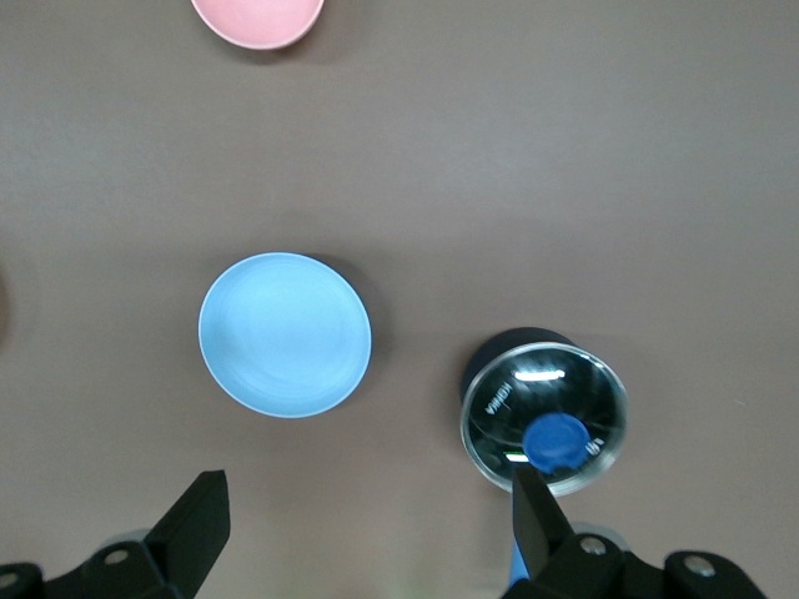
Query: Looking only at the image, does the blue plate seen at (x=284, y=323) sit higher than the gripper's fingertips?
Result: yes
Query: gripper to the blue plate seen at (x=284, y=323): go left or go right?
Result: left
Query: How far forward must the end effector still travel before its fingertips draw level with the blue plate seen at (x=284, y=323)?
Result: 41.9 cm
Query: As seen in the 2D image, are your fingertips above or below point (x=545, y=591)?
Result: above
